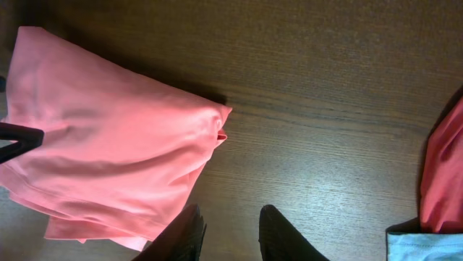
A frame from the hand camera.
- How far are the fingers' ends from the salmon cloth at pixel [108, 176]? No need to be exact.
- 7 inches
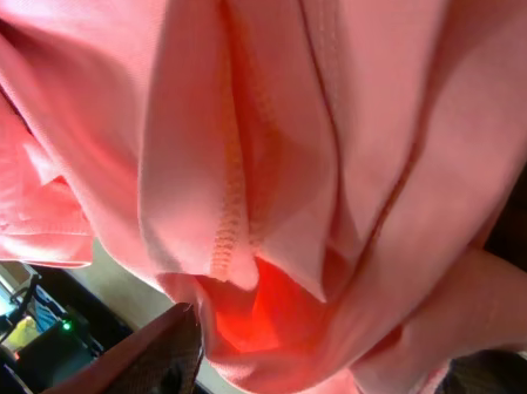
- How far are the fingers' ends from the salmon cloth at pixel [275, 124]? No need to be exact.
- 2 inches
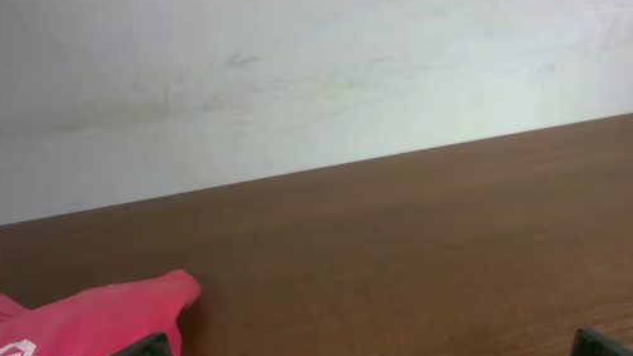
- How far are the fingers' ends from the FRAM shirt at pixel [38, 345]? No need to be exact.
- 13 inches
